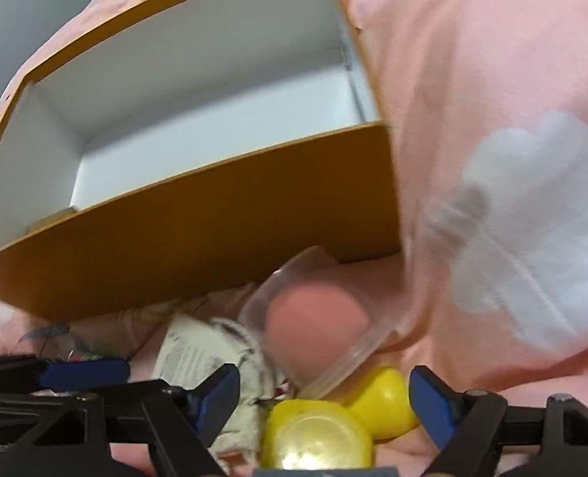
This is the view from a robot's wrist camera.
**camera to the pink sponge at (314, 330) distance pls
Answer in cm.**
18.1 cm.

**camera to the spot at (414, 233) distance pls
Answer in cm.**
I'd say 19.2 cm.

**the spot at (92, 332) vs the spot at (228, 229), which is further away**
It's the spot at (92, 332).

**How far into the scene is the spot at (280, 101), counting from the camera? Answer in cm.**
It's 32.0 cm away.

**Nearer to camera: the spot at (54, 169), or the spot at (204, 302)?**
It's the spot at (204, 302).

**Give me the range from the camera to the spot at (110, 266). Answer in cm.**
The camera is 20.9 cm from the spot at (110, 266).

